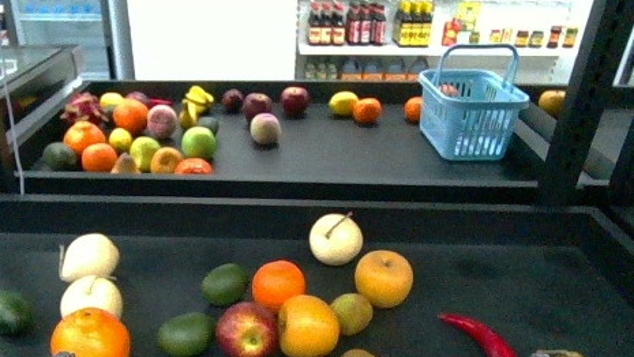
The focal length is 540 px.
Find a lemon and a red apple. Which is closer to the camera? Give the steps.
Lemon: at (342, 102), depth ~ 158.2 cm
Red apple: at (246, 330), depth ~ 68.1 cm
Comparison: 68.1 < 158.2
Closer: red apple
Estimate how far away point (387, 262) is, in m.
0.80
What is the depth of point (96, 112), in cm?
140.0
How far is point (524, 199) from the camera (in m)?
1.05
